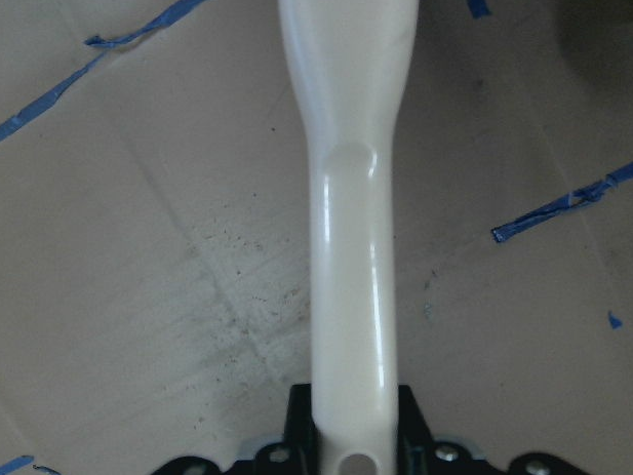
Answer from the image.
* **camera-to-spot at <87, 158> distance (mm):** 356
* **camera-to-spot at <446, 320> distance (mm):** 353
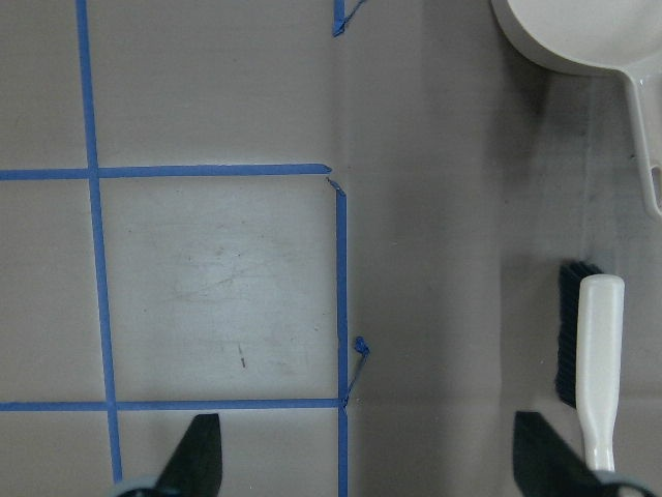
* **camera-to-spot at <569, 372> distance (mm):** 476
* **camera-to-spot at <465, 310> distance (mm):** 481
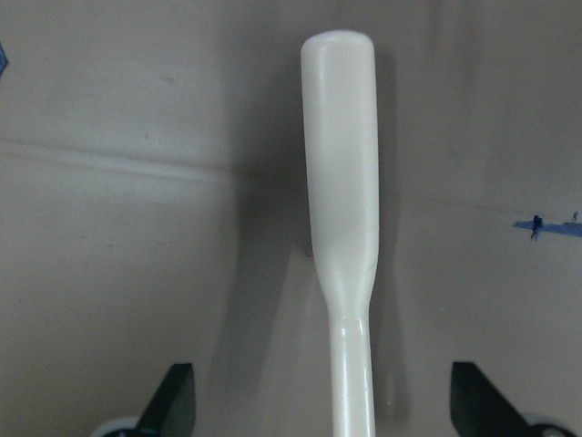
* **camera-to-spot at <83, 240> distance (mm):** 297
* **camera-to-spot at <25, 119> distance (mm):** 282
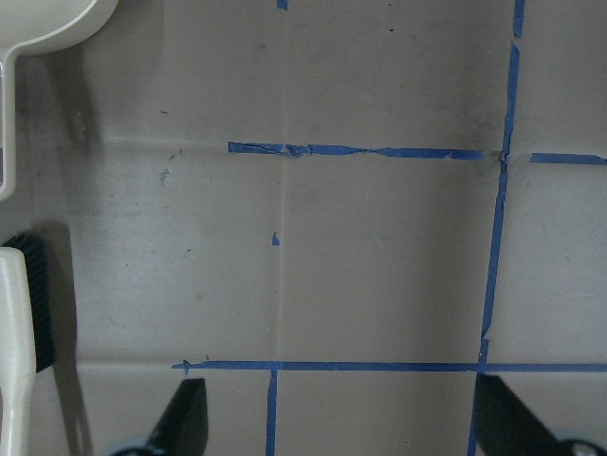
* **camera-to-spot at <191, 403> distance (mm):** 128
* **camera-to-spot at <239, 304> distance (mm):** 479
